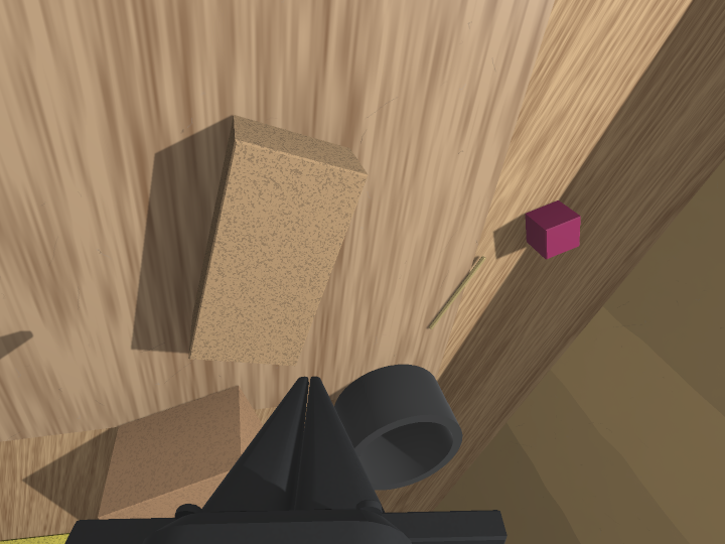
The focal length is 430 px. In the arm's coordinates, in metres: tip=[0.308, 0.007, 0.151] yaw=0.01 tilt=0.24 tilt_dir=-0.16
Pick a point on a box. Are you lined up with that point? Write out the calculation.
Box: pixel (272, 243)
Where the gripper would land: (280, 236)
Error right in the picture: about -0.004 m
Error up in the picture: about -0.003 m
Picture right, in the arm's axes = (cos(yaw), sin(yaw)) = (cos(0.01), sin(0.01)) = (1.000, 0.010)
Picture up, in the arm's axes = (-sin(yaw), cos(yaw)) = (-0.010, 1.000)
Move = error right * picture right + error up * picture up = -0.004 * (1.000, 0.010) + (-0.003) * (-0.010, 1.000) = (-0.004, -0.003) m
Goal = tip + move = (0.308, 0.007) + (-0.004, -0.003) = (0.304, 0.004) m
Distance to move = sqrt((-0.004)^2 + (-0.003)^2) = 0.005 m
Lined up (within 0.02 m)? 0.005 < 0.02, so yes
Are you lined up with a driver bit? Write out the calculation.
Driver bit: pixel (457, 292)
Where the gripper would land: (280, 236)
Error right in the picture: about 0.117 m
Error up in the picture: about -0.086 m
Picture right, in the arm's axes = (cos(yaw), sin(yaw)) = (cos(0.01), sin(0.01)) = (1.000, 0.010)
Picture up, in the arm's axes = (-sin(yaw), cos(yaw)) = (-0.010, 1.000)
Move = error right * picture right + error up * picture up = 0.117 * (1.000, 0.010) + (-0.086) * (-0.010, 1.000) = (0.118, -0.085) m
Goal = tip + move = (0.308, 0.007) + (0.118, -0.085) = (0.426, -0.078) m
Distance to move = sqrt(0.118^2 + (-0.085)^2) = 0.145 m
Lined up (within 0.02 m)? 0.145 >= 0.02, so no
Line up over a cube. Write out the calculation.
Cube: pixel (553, 229)
Where the gripper would land: (280, 236)
Error right in the picture: about 0.166 m
Error up in the picture: about -0.032 m
Picture right, in the arm's axes = (cos(yaw), sin(yaw)) = (cos(0.01), sin(0.01)) = (1.000, 0.010)
Picture up, in the arm's axes = (-sin(yaw), cos(yaw)) = (-0.010, 1.000)
Move = error right * picture right + error up * picture up = 0.166 * (1.000, 0.010) + (-0.032) * (-0.010, 1.000) = (0.166, -0.030) m
Goal = tip + move = (0.308, 0.007) + (0.166, -0.030) = (0.474, -0.023) m
Distance to move = sqrt(0.166^2 + (-0.030)^2) = 0.169 m
Lined up already (within 0.02 m)? 0.169 >= 0.02, so no
